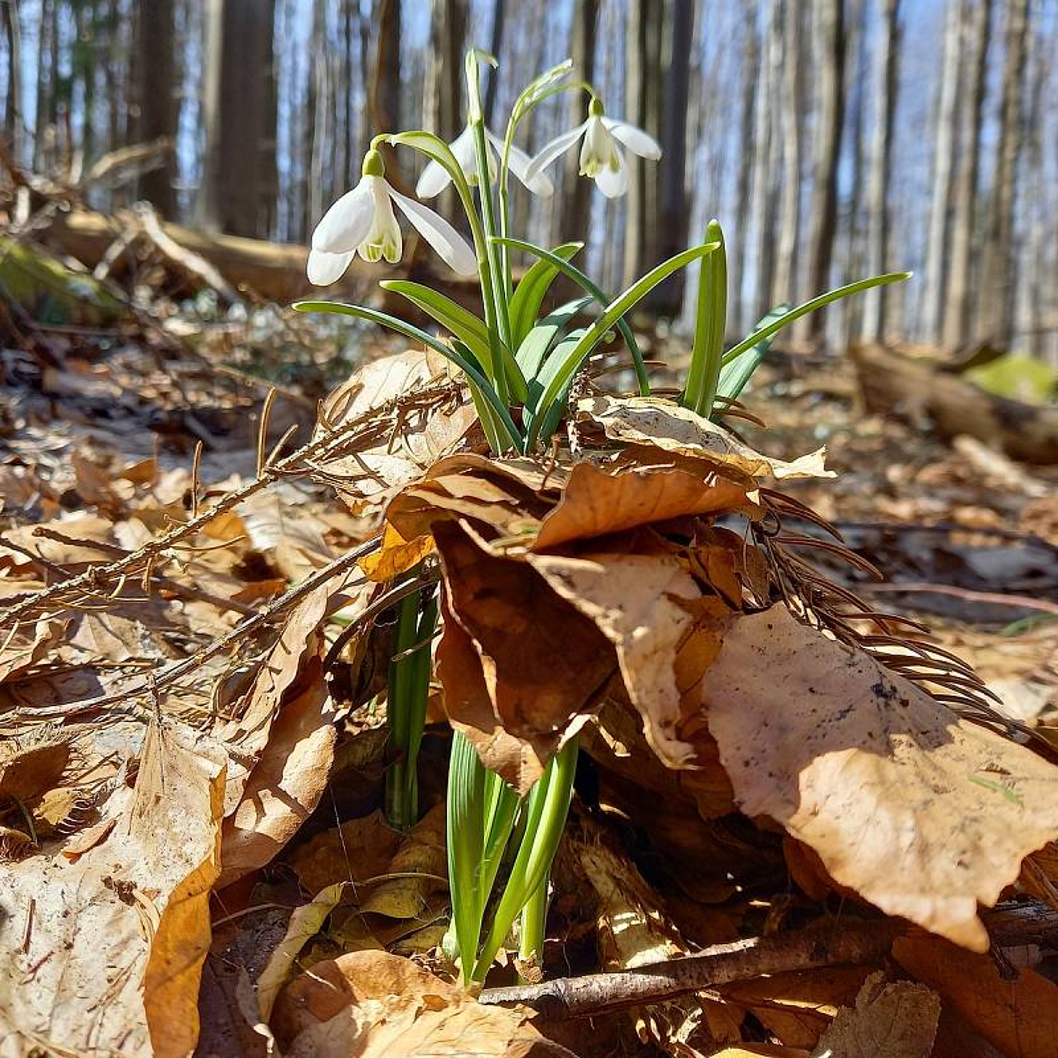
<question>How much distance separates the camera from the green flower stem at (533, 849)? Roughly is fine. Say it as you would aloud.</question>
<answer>twenty-one centimetres</answer>
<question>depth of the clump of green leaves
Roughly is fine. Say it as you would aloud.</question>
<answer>twenty-three centimetres</answer>
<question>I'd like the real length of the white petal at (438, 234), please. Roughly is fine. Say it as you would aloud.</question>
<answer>two centimetres</answer>
